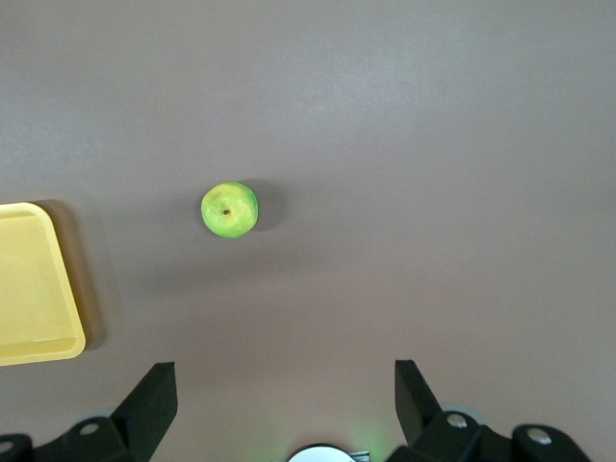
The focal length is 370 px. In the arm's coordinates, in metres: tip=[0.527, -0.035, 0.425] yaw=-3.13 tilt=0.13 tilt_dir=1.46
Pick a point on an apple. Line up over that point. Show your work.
Apple: at (228, 211)
Spot straight below the gripper: (304, 204)
Gap right in the picture ≈ -0.104 m
Gap up in the picture ≈ 0.002 m
Picture right, in the arm's axes = (cos(yaw), sin(yaw)) = (cos(-3.13), sin(-3.13)) = (-1.000, -0.012)
Picture up, in the arm's axes = (-sin(yaw), cos(yaw)) = (0.012, -1.000)
Move = gap right * picture right + gap up * picture up = -0.104 * (-1.000, -0.012) + 0.002 * (0.012, -1.000) = (0.104, -0.001) m
Goal = tip + move = (0.527, -0.035) + (0.104, -0.001) = (0.631, -0.036) m
Distance to move = sqrt(0.104^2 + (-0.001)^2) = 0.104 m
Lined up before moving (within 0.02 m)? 0.104 >= 0.02, so no
